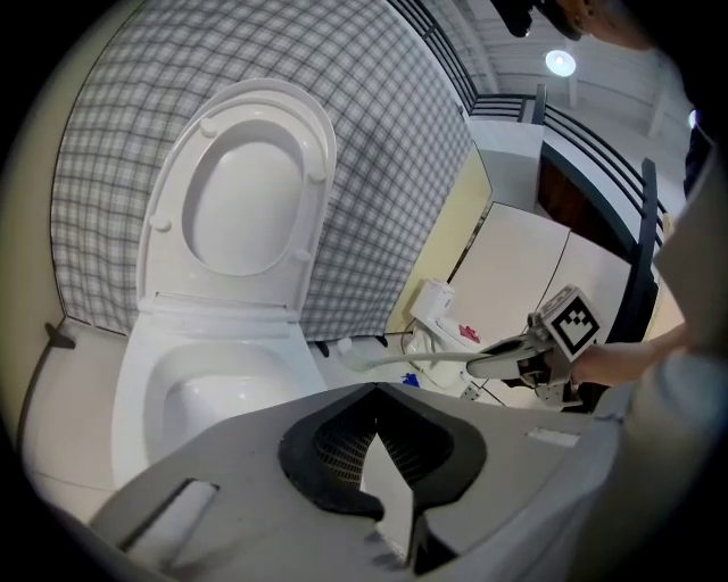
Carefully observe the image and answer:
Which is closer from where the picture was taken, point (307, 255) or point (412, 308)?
point (307, 255)

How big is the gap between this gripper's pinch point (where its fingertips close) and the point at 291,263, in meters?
0.348

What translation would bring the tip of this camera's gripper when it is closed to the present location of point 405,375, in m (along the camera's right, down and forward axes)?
(0.260, 0.528, 1.002)

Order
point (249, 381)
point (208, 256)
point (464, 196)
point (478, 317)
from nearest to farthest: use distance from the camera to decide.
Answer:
point (208, 256) < point (249, 381) < point (464, 196) < point (478, 317)

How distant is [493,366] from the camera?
0.646 feet

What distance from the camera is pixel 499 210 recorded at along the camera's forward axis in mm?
1447

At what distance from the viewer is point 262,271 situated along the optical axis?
1.113 ft

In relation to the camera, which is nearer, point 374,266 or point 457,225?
point 374,266

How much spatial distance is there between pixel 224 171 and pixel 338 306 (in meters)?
0.786

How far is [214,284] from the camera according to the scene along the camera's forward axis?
0.283 meters

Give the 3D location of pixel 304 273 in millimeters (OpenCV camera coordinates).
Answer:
(-155, -47, 410)

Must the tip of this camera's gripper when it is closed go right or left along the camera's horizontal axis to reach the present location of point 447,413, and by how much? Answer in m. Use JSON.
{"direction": "right", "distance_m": 0.028}

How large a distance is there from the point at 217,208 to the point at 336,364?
909mm

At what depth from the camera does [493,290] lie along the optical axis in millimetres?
1451

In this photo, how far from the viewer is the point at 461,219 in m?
1.261

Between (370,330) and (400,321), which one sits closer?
(370,330)

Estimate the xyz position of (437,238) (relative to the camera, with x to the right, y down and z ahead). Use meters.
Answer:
(0.520, -0.402, 1.187)

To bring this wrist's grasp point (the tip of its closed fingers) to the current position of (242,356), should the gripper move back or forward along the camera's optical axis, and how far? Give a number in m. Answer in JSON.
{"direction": "forward", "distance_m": 0.200}

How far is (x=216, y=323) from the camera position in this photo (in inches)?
11.16

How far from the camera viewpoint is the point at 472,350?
0.978 meters

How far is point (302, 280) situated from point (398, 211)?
696 mm

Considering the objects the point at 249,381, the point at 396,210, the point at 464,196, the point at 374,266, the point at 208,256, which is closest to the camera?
the point at 208,256

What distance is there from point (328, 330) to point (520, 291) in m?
1.711

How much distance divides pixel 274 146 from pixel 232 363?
0.496 meters

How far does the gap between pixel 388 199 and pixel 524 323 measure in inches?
63.50

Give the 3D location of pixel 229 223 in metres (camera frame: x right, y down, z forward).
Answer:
(-0.298, -0.150, 0.299)

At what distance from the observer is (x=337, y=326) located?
1.027 meters
